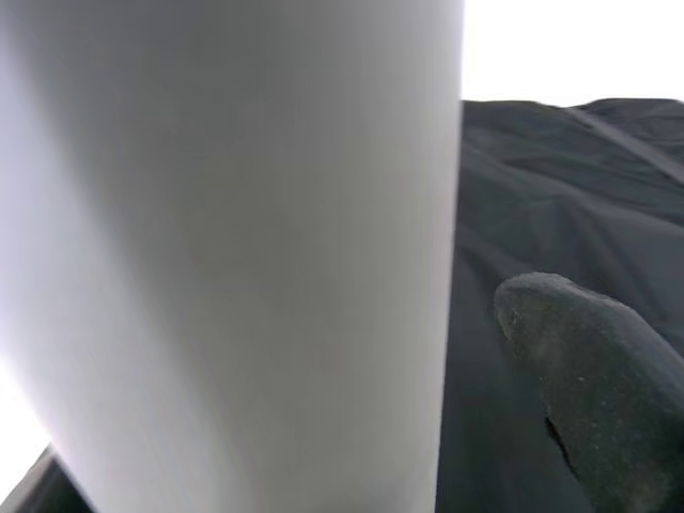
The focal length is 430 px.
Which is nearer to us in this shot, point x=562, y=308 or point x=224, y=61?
Point x=224, y=61

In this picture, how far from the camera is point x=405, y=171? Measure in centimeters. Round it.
6 centimetres

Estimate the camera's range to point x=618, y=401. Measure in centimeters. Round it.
6 centimetres

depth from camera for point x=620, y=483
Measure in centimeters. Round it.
6 centimetres

